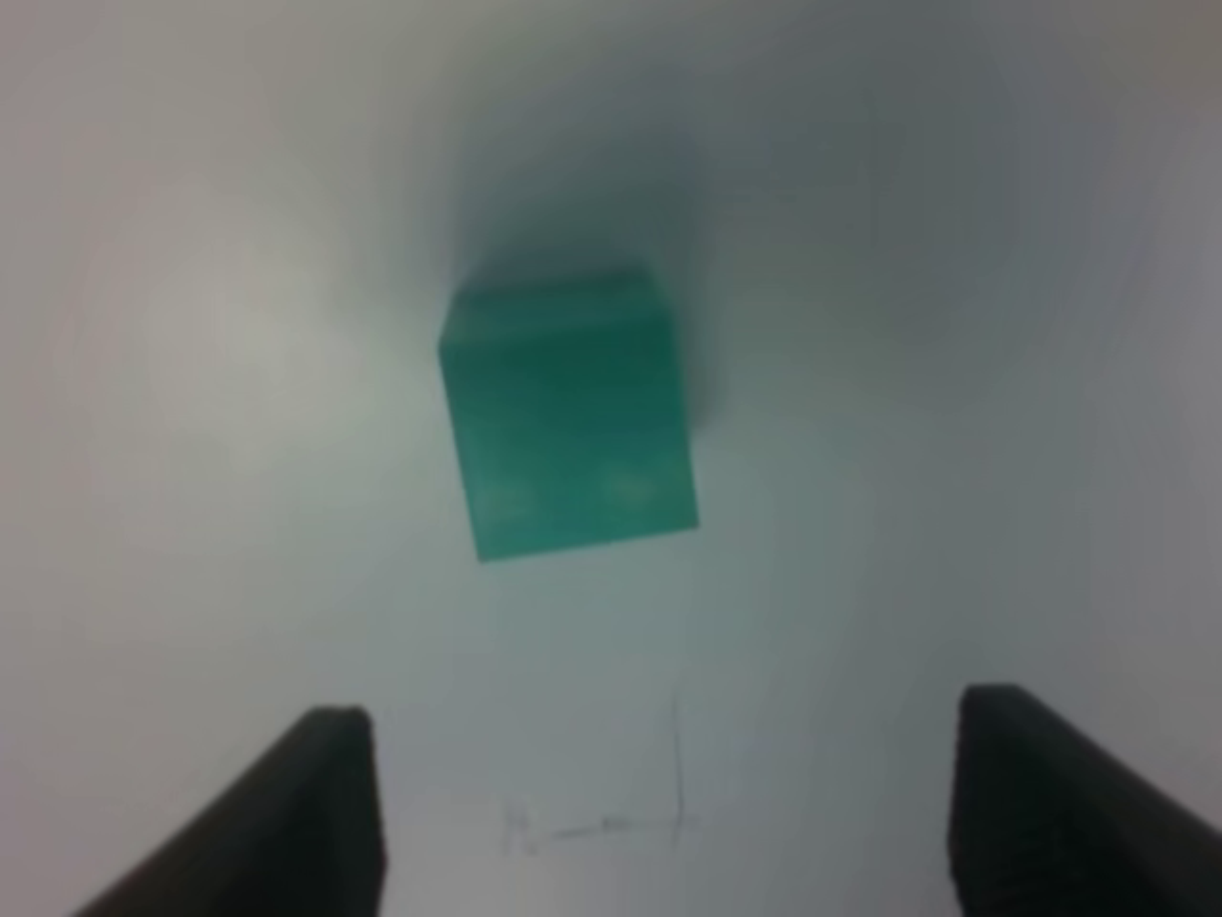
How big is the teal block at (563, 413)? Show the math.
Physical span ≈ 3.9 cm
Opposite edges: (455, 430), (681, 395)
Apparent span = √((681 − 455)² + (430 − 395)²) = 229 px
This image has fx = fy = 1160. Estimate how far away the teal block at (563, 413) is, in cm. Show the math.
Distance from the camera = focal length × physical span ÷ apparent span = 1160 × 3.9 ÷ 229 = 19.8 cm
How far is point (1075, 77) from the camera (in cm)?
22.7
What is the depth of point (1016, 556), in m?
0.257
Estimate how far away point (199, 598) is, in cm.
24.5
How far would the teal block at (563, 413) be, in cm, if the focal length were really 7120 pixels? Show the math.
Distance from the camera = focal length × physical span ÷ apparent span = 7120 × 3.9 ÷ 229 = 121.3 cm
